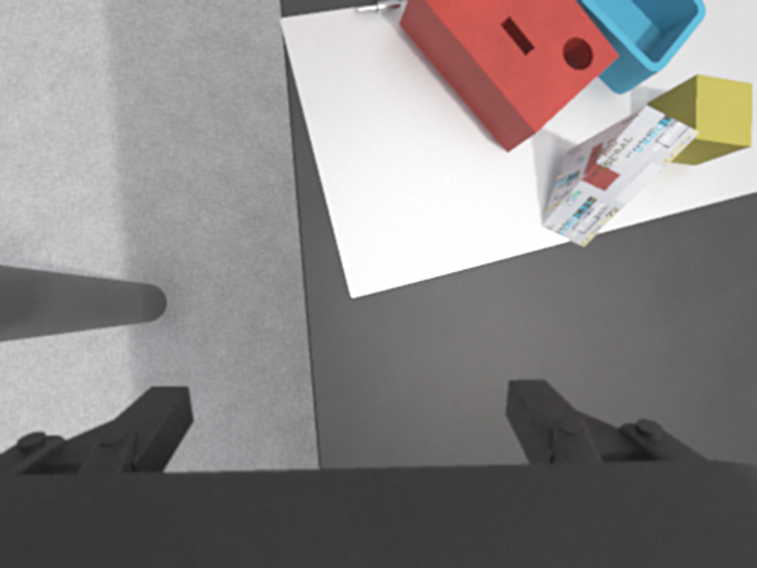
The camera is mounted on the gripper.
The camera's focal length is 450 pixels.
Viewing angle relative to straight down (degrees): 10°
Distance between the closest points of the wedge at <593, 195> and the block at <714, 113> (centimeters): 4.1 cm
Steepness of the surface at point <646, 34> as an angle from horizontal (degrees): 0°
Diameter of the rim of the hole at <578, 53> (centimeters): 2.8 cm
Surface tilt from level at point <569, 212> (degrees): 51°
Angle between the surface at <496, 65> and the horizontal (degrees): 0°
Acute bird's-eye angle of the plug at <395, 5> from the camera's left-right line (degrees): 14°
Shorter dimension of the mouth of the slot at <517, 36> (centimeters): 1.1 cm
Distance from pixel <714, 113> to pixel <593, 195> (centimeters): 12.5 cm
